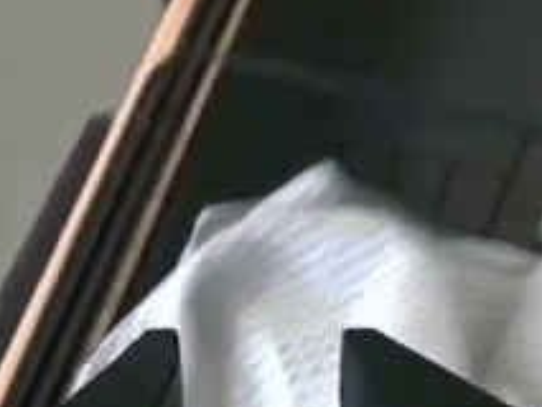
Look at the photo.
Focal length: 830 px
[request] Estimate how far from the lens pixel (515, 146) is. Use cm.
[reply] about 47.8 centimeters
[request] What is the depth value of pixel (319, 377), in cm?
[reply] about 31.4 centimeters
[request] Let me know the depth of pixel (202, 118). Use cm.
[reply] about 50.4 centimeters
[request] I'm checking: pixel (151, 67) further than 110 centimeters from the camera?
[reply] no
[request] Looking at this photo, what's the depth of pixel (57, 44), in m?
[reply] about 1.600 meters
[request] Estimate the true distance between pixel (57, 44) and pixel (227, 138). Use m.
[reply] about 1.204 meters
